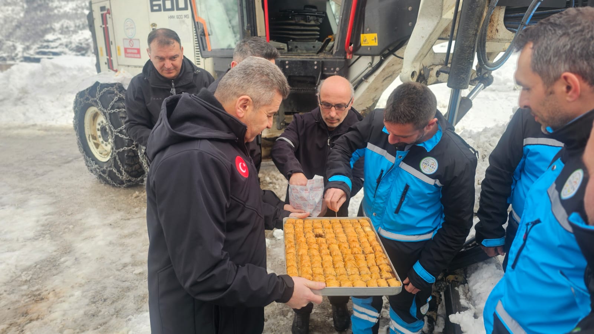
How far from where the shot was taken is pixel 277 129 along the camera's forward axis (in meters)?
5.78

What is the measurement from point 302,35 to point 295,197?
4310 millimetres

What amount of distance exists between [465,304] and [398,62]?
2.98 m

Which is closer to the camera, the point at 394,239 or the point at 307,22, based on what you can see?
the point at 394,239

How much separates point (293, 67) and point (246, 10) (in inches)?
40.9

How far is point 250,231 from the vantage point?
1800 mm

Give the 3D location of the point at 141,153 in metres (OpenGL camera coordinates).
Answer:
(-2.34, 0.20, -5.59)

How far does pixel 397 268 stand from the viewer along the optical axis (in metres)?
2.69

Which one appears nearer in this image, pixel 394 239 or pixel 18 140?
pixel 394 239

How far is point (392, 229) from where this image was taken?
2.60m

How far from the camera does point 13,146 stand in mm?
8320

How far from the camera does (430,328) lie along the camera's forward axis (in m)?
3.01

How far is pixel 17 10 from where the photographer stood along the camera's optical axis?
56.6 feet

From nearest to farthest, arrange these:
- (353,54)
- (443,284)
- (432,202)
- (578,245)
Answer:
(578,245) < (432,202) < (443,284) < (353,54)

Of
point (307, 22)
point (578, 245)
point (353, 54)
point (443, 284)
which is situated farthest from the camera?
point (307, 22)

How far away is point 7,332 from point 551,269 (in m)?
3.91

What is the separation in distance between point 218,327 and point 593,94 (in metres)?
1.78

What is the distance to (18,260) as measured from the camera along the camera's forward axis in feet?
13.5

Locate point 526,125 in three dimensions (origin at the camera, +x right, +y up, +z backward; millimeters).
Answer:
(1381, 247, -2236)

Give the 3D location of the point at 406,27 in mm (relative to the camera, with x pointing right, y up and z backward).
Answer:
(1234, 1568, -4184)

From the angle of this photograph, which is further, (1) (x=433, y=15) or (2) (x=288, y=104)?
(2) (x=288, y=104)

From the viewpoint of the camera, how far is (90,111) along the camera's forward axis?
6.12 meters

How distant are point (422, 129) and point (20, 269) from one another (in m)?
4.28
